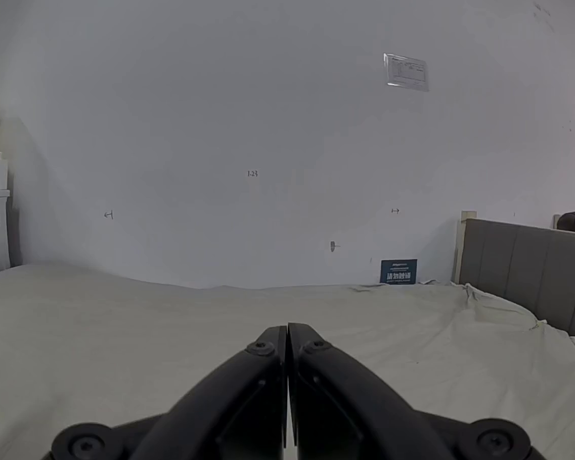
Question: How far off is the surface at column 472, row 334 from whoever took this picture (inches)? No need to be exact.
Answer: It's about 26 inches away.

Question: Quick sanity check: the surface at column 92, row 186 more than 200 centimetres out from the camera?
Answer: Nope

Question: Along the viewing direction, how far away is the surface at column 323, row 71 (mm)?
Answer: Depth: 1088 millimetres.

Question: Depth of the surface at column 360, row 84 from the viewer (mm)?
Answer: 1105 millimetres.

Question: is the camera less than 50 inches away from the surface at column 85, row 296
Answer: Yep

